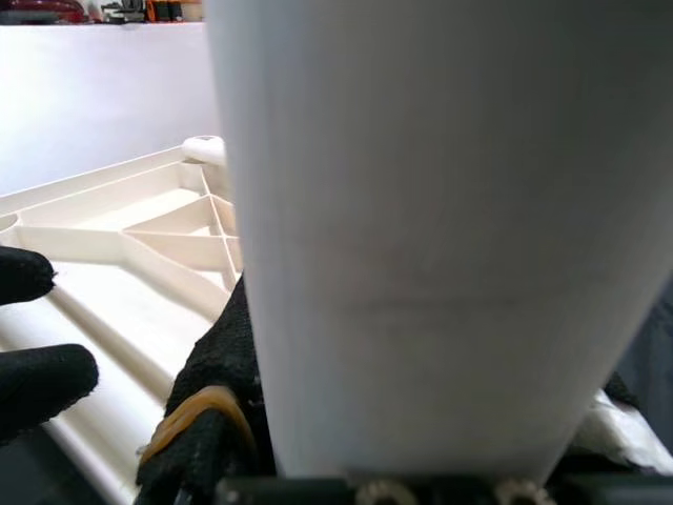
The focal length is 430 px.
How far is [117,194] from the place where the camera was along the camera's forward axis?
47.0 cm

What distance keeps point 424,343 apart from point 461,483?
0.024 meters

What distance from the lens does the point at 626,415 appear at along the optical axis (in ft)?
0.222

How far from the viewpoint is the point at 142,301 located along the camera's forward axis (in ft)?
1.025

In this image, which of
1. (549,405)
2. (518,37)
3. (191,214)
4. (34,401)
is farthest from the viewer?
(191,214)

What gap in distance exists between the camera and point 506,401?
62mm

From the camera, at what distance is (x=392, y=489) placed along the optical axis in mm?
61

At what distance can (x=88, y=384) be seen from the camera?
0.477 feet

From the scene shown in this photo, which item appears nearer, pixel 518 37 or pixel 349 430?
pixel 518 37

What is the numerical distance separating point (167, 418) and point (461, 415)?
0.047 m

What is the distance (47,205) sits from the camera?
0.422 meters

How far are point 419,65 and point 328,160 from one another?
1.4 centimetres

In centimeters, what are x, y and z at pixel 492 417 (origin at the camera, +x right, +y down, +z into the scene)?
(2.3, 2.6, 6.4)

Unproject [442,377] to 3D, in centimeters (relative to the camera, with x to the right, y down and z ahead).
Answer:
(1.5, 1.9, 6.1)

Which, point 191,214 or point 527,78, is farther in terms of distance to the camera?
point 191,214

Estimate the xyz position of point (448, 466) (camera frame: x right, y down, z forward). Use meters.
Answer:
(0.018, 0.035, 0.068)

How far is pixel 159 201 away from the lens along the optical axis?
0.475 metres

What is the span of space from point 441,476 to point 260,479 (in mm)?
29

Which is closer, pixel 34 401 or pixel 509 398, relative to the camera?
pixel 509 398

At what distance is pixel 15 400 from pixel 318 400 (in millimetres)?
107

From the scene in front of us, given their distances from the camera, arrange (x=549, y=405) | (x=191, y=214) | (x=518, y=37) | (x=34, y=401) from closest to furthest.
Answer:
(x=518, y=37) → (x=549, y=405) → (x=34, y=401) → (x=191, y=214)

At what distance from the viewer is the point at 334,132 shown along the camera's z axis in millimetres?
49

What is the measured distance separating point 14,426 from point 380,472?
0.114 meters
